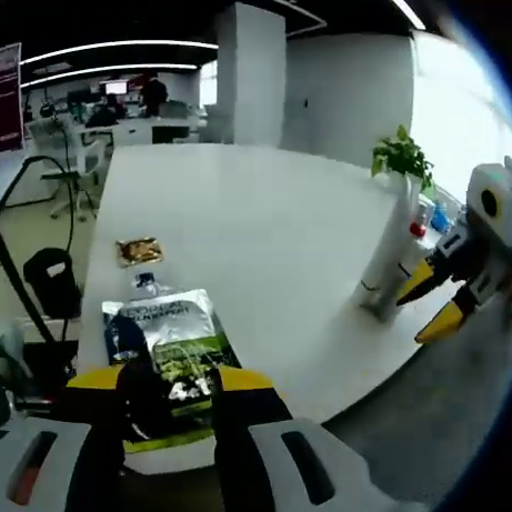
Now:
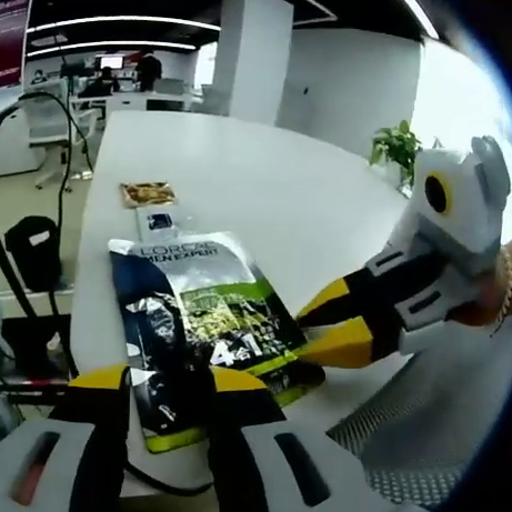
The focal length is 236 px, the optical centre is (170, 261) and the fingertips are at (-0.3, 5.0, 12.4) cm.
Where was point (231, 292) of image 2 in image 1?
[192, 345]
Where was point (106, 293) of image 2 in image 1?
[99, 344]
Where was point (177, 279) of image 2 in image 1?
[152, 335]
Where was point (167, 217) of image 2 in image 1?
[151, 275]
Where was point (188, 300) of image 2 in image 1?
[157, 352]
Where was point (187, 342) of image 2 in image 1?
[154, 381]
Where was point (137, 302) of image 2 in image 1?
[121, 352]
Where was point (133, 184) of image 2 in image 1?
[127, 242]
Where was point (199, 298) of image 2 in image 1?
[166, 350]
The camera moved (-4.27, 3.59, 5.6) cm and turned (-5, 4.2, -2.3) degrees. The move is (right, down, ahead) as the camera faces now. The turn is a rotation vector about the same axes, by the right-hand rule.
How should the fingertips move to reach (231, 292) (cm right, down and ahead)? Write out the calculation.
Match in image 1: (192, 345)
Lens distortion: small
Corrected for the turn = (192, 345) rotated by (5, -4.2, 2.3) degrees = (171, 323)
Shift in x = 171 − 231 = -60 px
Pixels from centre = 171 − 170 = 1 px
Depth = (focal length × move right − pixels from centre × move ahead) / shift = (236 × (-4.27) − 1 × 5.6) / (-60) = (-1007.72 − 5.6) / (-60) = -1013.32 / (-60) = 16.9 cm
Right of the camera ≈ 4.6 cm
Down from the camera ≈ 2.3 cm
Offset = (right, down, depth) − fingertips = (4.6, 2.3, 16.9) − (-0.3, 5.0, 12.4) = (4.9, -2.7, 4.5) cm
Between the fingers? no
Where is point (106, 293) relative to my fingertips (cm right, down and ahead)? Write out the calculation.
Match in image 1: (99, 344)
Lens distortion: too large to triangulate
Depth ≈ 16.3 cm
Right of the camera ≈ -4.6 cm
Down from the camera ≈ 2.3 cm
Offset = (right, down, depth) − fingertips = (-4.6, 2.3, 16.3) − (-0.3, 5.0, 12.4) = (-4.3, -2.7, 3.9) cm
Between the fingers? no
